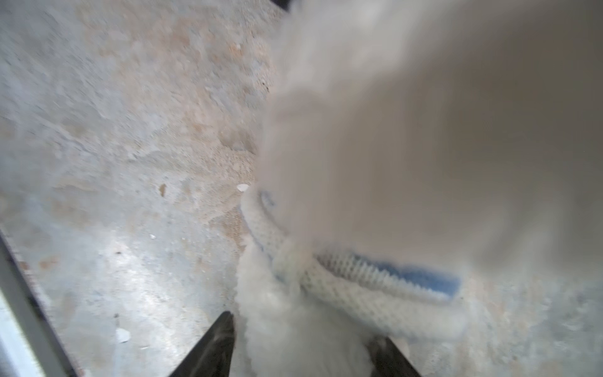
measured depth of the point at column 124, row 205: 138 mm.
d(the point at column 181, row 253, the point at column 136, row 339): 51 mm.
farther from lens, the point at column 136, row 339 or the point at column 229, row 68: The point at column 229, row 68.
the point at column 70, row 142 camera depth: 137 mm.
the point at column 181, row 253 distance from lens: 142 mm.
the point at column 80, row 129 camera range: 139 mm.
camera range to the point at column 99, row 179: 137 mm.
